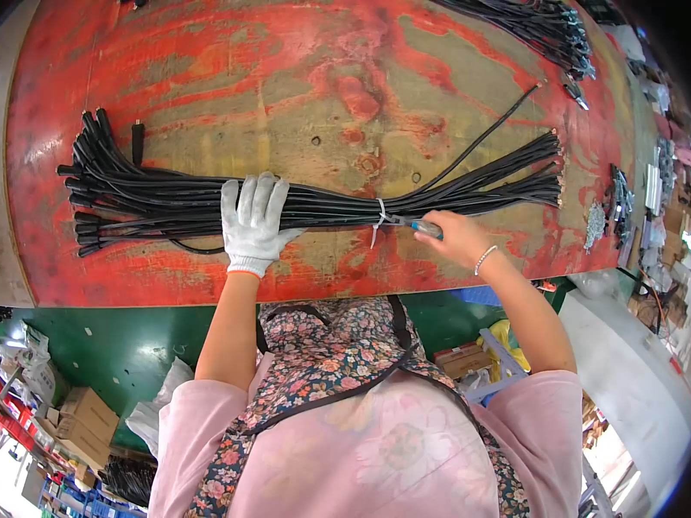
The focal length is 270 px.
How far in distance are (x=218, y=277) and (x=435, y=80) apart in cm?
56.6

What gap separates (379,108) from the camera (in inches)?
15.96

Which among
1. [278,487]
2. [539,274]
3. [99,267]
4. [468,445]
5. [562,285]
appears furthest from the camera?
[562,285]

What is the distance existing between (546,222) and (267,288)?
74.5cm

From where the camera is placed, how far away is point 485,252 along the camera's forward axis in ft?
1.166

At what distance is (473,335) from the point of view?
173.7cm

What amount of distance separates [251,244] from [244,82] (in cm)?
27.5

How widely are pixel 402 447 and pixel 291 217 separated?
1.162 feet

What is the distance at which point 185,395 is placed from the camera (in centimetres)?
22.0

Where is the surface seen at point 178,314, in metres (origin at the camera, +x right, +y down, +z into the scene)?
(-0.956, 0.312, 1.284)

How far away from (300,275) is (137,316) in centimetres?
130.2

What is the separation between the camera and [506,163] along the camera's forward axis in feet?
1.624

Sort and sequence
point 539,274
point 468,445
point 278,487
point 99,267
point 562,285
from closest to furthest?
point 278,487
point 468,445
point 99,267
point 539,274
point 562,285

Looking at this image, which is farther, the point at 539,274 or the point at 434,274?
the point at 539,274

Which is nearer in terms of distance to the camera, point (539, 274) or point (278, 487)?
point (278, 487)

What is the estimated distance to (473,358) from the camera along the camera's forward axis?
158.5 centimetres

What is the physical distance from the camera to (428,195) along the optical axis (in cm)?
45.8

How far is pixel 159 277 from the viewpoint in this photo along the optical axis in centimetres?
42.4

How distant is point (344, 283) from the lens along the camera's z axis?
1.680 feet

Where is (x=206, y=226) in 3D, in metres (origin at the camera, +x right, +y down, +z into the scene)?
(-0.235, -0.059, 0.407)

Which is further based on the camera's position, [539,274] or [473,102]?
[539,274]

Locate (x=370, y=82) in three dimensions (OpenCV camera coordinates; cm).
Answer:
(5.3, -30.6, 38.5)

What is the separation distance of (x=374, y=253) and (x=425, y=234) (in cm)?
12.0
